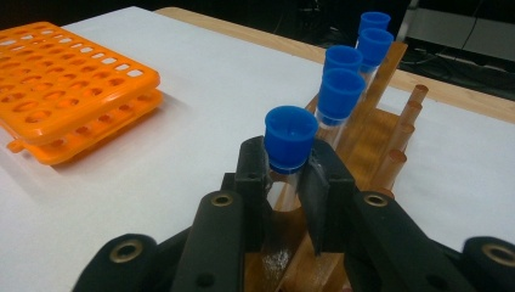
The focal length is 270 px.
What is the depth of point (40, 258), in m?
0.175
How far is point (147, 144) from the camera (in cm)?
25.6
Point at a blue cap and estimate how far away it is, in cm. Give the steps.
Position in the image: (375, 39)
Opposite edges: (363, 63), (380, 30)
Size in pixels = √((380 - 363)² + (63 - 30)²) = 37 px
Real size ≈ 1.9 cm
Depth = focal length · real size / size in pixels = 270 · 1.9 / 37 = 13.9 cm
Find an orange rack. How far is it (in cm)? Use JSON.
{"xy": [78, 90], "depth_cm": 23.5}
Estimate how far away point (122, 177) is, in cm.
22.6
